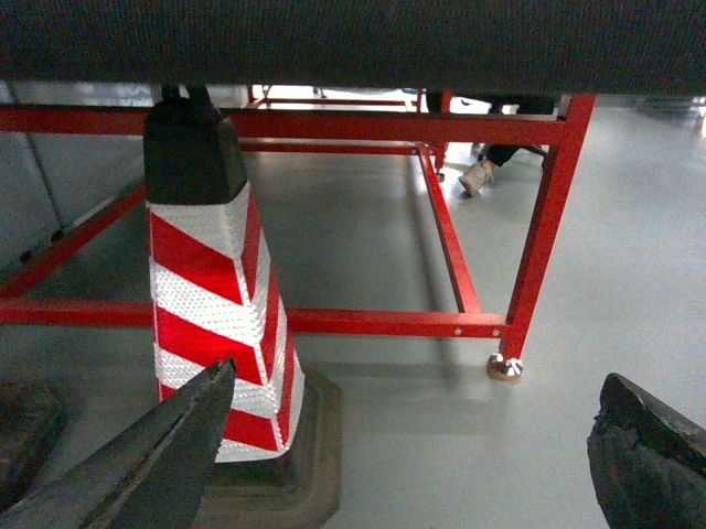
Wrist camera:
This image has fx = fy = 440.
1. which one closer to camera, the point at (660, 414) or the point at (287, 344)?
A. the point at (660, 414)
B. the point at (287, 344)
A
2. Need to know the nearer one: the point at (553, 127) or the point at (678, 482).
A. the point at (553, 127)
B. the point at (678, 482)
B
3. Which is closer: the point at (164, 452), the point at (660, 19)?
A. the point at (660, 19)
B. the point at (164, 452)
B
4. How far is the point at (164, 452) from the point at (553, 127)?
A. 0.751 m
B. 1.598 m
A
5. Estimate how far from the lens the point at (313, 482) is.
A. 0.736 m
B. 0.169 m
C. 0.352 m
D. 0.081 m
A
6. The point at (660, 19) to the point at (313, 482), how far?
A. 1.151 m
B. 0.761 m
B
